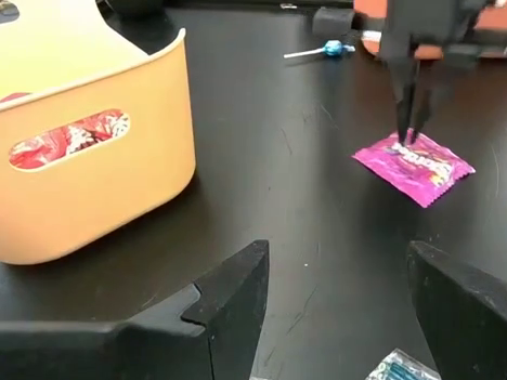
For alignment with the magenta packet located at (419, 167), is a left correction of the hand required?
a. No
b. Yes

a

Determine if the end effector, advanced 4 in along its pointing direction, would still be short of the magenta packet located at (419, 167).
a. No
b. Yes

b

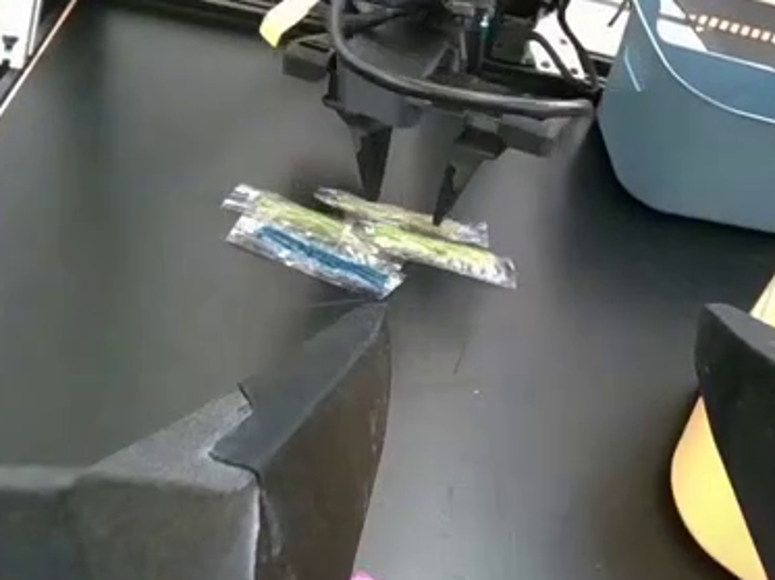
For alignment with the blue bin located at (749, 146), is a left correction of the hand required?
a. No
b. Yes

a

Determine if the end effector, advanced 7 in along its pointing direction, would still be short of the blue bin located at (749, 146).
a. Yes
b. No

a

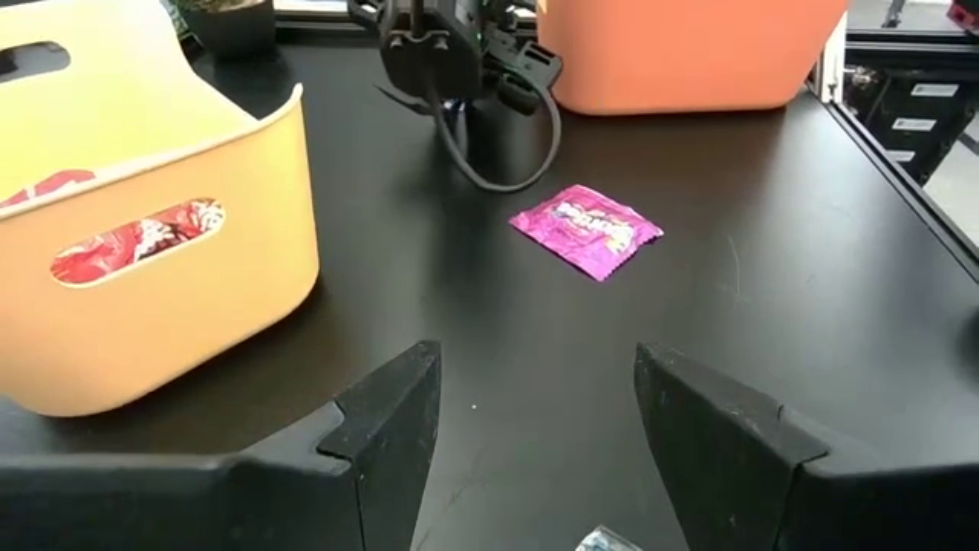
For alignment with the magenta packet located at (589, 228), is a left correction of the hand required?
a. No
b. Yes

a

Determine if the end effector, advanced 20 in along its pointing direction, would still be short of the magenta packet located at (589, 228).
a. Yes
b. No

b

